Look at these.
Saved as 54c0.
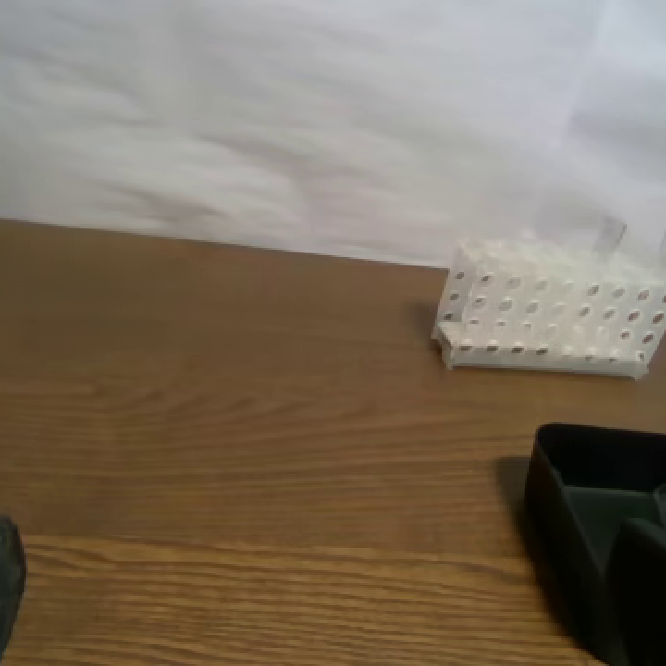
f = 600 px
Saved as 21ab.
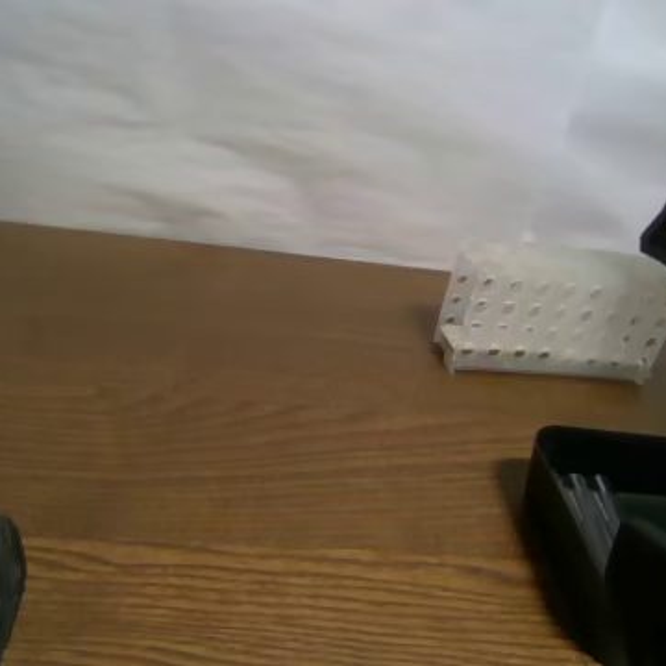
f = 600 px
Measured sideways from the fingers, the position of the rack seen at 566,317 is 18 cm right.
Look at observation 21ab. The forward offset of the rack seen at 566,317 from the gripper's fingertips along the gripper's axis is 37 cm.
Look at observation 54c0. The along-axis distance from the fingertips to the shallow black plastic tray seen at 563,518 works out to 17 cm.
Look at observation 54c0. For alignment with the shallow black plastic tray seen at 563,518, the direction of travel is right.
